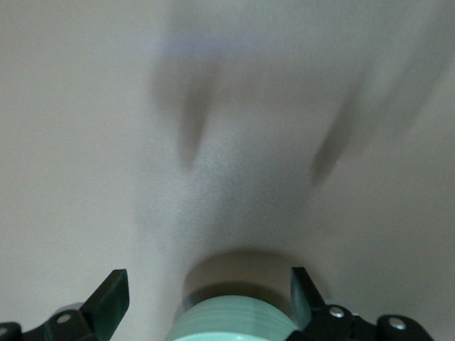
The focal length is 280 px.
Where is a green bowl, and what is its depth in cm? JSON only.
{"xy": [223, 317], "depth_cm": 21.1}
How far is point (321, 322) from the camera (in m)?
0.099
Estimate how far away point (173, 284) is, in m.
0.251
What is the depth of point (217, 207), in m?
0.206
